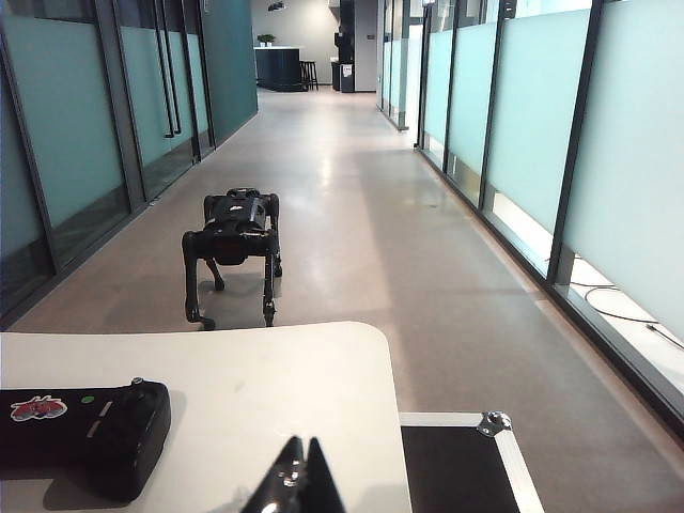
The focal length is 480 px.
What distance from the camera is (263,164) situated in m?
4.522

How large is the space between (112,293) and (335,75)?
5531 mm

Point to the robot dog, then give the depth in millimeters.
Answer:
(232, 251), 1640 millimeters

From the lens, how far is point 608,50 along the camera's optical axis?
5.519 feet

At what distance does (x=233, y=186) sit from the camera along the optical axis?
3824 millimetres

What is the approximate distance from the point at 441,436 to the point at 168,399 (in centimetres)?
38.9

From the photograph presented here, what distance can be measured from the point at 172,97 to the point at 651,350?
3564mm

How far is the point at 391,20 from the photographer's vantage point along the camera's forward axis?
5837mm

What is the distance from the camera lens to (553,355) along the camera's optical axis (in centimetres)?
172.4

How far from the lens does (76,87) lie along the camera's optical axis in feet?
8.051

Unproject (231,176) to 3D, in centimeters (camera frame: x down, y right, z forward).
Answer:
(-65.9, -98.6, 410.6)

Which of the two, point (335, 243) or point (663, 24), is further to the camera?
point (335, 243)

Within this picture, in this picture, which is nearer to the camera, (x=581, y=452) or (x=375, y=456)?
(x=375, y=456)

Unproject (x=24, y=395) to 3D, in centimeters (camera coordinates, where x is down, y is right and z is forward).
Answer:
(12.8, -29.4, 44.2)

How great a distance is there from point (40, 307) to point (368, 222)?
1.784 m

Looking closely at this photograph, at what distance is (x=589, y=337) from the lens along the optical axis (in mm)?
1803

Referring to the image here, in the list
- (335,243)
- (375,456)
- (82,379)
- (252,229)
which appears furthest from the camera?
(335,243)

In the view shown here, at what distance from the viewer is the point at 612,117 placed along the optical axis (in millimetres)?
1670
